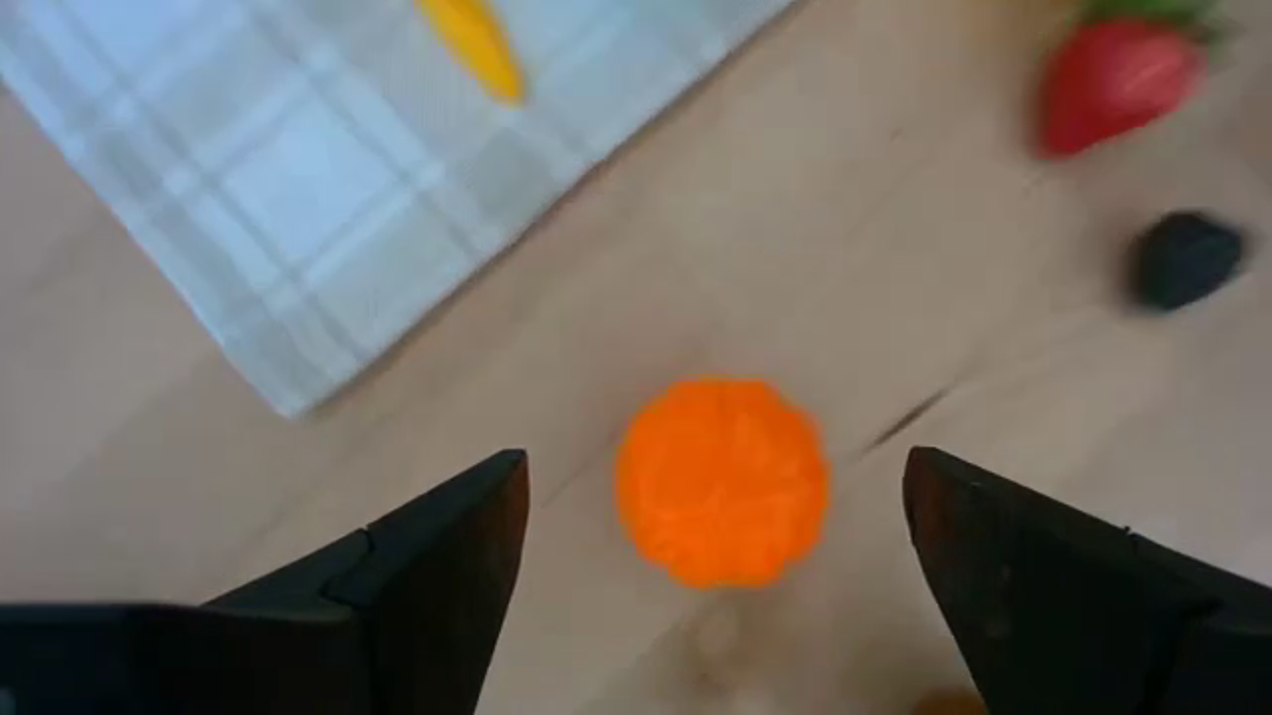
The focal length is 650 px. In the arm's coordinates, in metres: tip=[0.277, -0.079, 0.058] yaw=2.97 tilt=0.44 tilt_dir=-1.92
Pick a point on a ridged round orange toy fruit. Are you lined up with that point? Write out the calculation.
Ridged round orange toy fruit: at (724, 479)
Going straight down, the gripper lands at: (678, 464)
Error right in the picture: about 0.010 m
Error up in the picture: about -0.003 m
Picture right, in the arm's axes = (cos(yaw), sin(yaw)) = (cos(2.97), sin(2.97)) = (-0.985, 0.171)
Picture up, in the arm's axes = (-sin(yaw), cos(yaw)) = (-0.171, -0.985)
Move = error right * picture right + error up * picture up = 0.010 * (-0.985, 0.171) + (-0.003) * (-0.171, -0.985) = (-0.009, 0.005) m
Target = tip + move = (0.277, -0.079) + (-0.009, 0.005) = (0.268, -0.074) m
Distance to move = sqrt((-0.009)^2 + 0.005^2) = 0.010 m
Lined up (within 0.02 m)? 0.010 < 0.02, so yes
